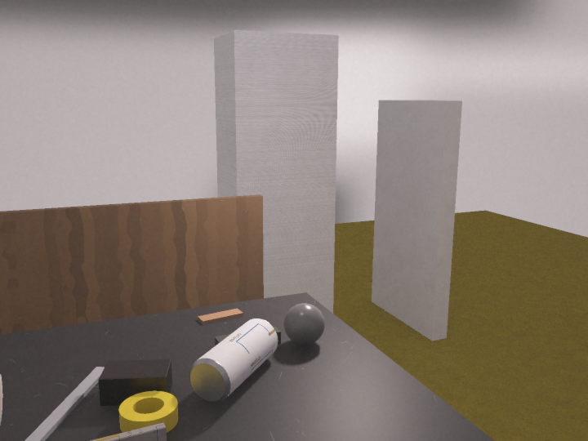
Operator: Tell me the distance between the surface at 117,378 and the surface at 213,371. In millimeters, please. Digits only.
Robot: 107
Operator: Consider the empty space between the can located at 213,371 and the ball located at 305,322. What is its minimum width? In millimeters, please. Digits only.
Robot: 31
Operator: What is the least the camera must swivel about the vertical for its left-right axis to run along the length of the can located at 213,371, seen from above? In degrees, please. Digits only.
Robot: 67
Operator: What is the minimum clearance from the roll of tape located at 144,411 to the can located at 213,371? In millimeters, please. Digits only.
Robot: 27
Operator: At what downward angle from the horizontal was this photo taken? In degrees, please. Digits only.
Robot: 12
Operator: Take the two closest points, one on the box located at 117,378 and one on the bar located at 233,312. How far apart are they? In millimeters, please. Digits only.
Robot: 180
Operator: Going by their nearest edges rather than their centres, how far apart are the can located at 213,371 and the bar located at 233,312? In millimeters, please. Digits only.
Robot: 117
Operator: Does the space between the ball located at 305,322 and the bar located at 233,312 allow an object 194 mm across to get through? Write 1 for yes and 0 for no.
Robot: 0
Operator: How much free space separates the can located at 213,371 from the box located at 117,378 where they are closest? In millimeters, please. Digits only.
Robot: 24
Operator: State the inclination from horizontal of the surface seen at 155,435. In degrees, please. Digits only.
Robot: 90
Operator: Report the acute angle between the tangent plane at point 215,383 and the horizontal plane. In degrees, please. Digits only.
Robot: 90
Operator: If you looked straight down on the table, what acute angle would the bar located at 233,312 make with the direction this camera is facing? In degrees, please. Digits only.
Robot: 59
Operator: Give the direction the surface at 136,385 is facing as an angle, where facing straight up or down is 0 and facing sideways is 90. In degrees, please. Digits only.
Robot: 90
